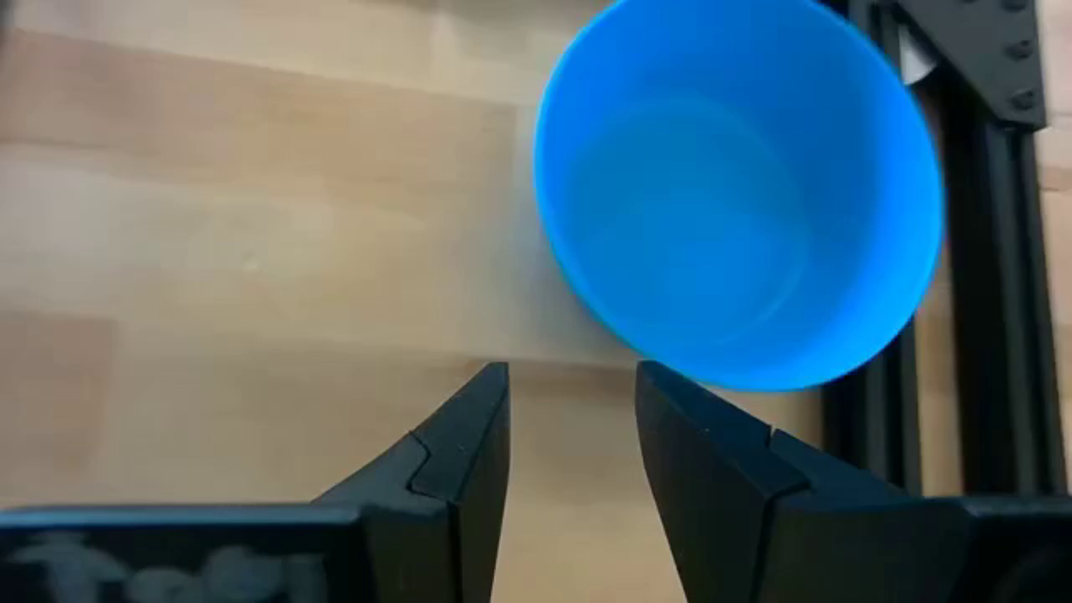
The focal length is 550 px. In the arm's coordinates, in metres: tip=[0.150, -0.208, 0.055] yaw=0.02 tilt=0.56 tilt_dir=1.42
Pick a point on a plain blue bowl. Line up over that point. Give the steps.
Plain blue bowl: at (736, 185)
Going straight down, the gripper lands at: (540, 399)
Gap right in the image ≈ 0.072 m
Gap up in the image ≈ 0.078 m
Image right, in the arm's axes = (cos(yaw), sin(yaw)) = (cos(0.02), sin(0.02)) = (1.000, 0.020)
Image up, in the arm's axes = (-sin(yaw), cos(yaw)) = (-0.020, 1.000)
Move = gap right × image right + gap up × image up = 0.072 × (1.000, 0.020) + 0.078 × (-0.020, 1.000) = (0.070, 0.079) m
Target = tip + move = (0.150, -0.208) + (0.070, 0.079) = (0.220, -0.129) m
Distance to move = √(0.070² + 0.079²) = 0.106 m
Lined up before the move (within 0.02 m)? 0.106 ≥ 0.02, so no
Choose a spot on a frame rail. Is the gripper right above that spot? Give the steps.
Frame rail: at (989, 200)
Going straight down, the gripper lands at: (540, 399)
Gap right in the image ≈ 0.171 m
Gap up in the image ≈ 0.076 m
Image right, in the arm's axes = (cos(yaw), sin(yaw)) = (cos(0.02), sin(0.02)) = (1.000, 0.020)
Image up, in the arm's axes = (-sin(yaw), cos(yaw)) = (-0.020, 1.000)
Move = gap right × image right + gap up × image up = 0.171 × (1.000, 0.020) + 0.076 × (-0.020, 1.000) = (0.169, 0.079) m
Target = tip + move = (0.150, -0.208) + (0.169, 0.079) = (0.319, -0.129) m
Distance to move = √(0.169² + 0.079²) = 0.187 m
Lined up (within 0.02 m)? 0.187 ≥ 0.02, so no
